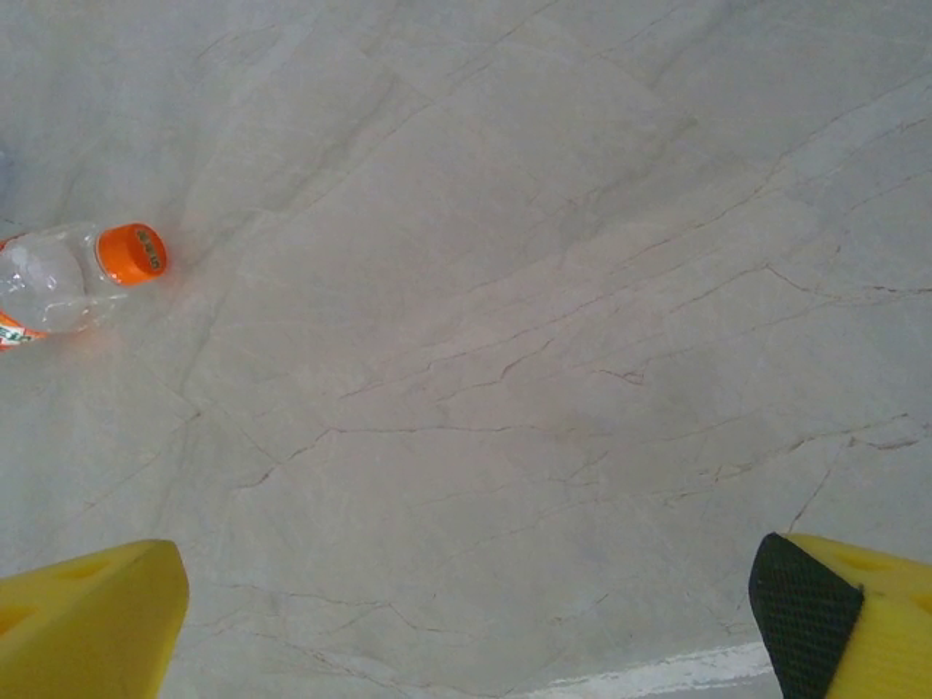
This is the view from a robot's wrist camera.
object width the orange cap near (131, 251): 3.1 cm
